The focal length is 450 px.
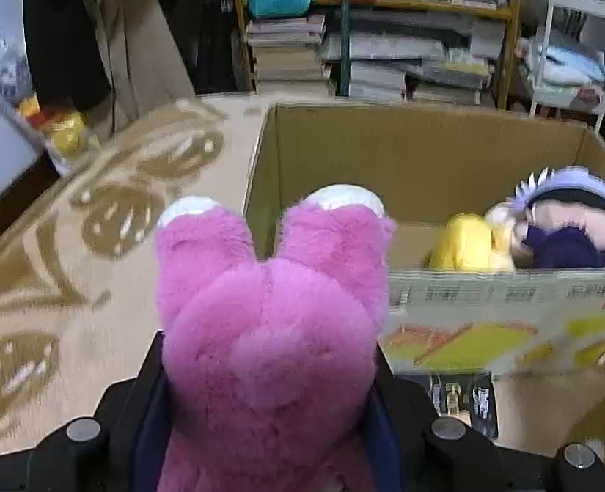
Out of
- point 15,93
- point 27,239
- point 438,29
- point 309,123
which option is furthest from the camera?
point 438,29

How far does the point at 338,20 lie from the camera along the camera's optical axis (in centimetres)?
101.7

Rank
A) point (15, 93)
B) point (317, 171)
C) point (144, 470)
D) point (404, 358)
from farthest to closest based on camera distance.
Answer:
point (15, 93)
point (317, 171)
point (404, 358)
point (144, 470)

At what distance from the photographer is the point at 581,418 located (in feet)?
0.817

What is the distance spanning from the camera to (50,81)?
89.7 cm

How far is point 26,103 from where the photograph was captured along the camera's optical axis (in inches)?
36.51

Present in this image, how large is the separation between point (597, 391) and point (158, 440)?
0.305 meters

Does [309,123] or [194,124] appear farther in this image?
[194,124]

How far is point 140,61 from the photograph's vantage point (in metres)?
1.023

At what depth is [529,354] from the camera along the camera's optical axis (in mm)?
249

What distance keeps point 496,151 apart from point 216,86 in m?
1.019

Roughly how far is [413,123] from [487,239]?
10.3 cm

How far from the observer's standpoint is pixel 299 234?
0.109 meters

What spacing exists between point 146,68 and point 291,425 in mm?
1135

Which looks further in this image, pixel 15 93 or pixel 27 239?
pixel 15 93

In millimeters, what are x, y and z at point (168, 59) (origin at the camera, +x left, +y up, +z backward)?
(330, 466, -1026)

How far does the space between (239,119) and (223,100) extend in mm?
79

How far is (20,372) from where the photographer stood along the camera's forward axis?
11.32 inches

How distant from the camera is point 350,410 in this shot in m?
0.093

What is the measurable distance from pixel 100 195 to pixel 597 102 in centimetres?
98.2

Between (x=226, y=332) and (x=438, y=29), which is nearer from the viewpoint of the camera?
(x=226, y=332)

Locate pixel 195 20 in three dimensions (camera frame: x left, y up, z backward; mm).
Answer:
(274, 594, -1061)

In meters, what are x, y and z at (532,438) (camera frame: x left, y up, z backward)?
(-0.149, -0.123, -0.245)
